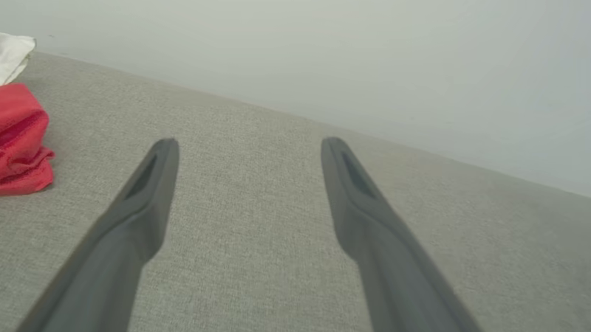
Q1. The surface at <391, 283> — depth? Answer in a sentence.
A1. The surface at <391, 283> sits about 69 mm away.

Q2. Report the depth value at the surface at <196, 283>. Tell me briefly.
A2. About 238 mm from the camera.

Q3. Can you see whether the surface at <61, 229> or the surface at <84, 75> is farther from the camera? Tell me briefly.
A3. the surface at <84, 75>

